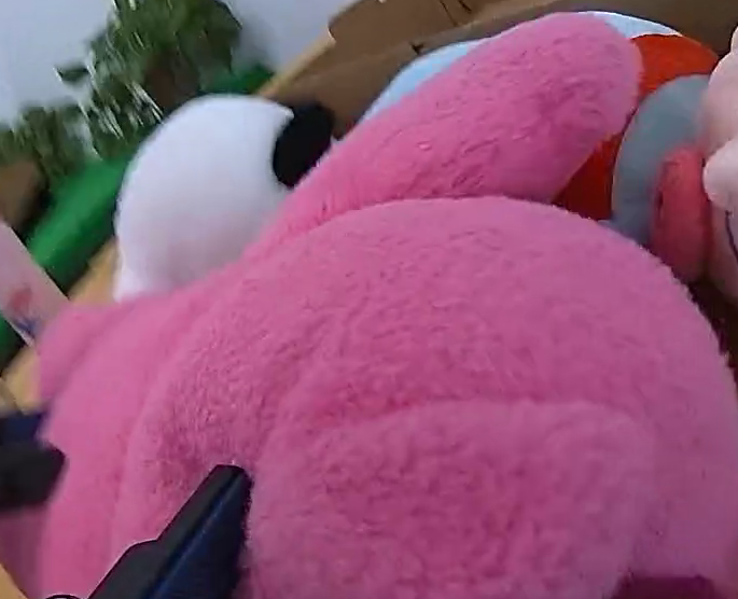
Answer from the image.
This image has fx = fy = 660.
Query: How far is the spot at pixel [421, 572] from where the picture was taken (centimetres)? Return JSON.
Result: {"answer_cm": 8.4}
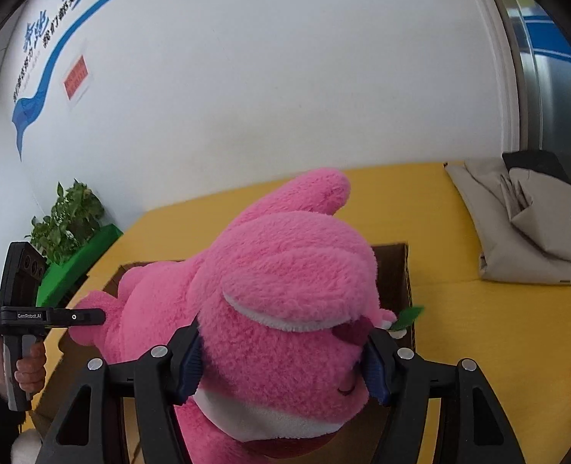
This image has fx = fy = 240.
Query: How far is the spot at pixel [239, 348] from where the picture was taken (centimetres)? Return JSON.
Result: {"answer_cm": 7.8}
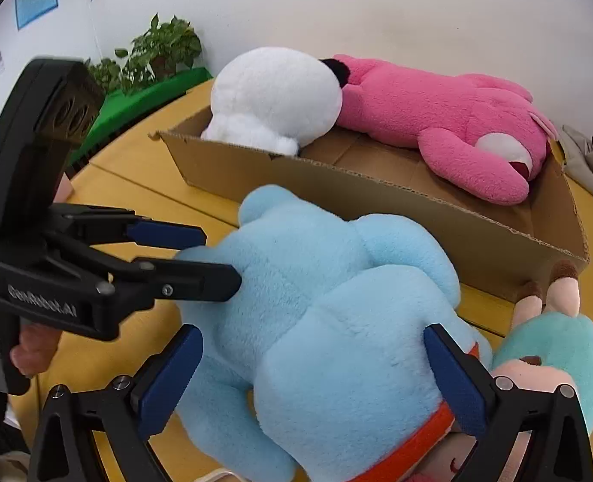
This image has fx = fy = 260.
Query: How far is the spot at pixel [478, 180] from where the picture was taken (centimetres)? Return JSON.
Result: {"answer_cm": 22.3}
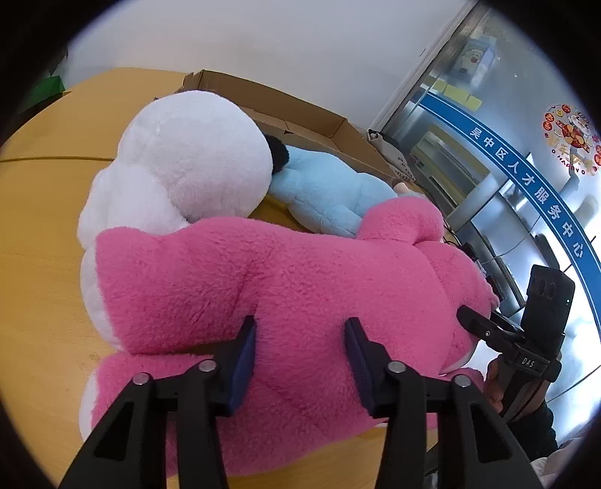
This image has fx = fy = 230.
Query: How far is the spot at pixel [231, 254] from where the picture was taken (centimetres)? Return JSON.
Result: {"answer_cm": 11.2}
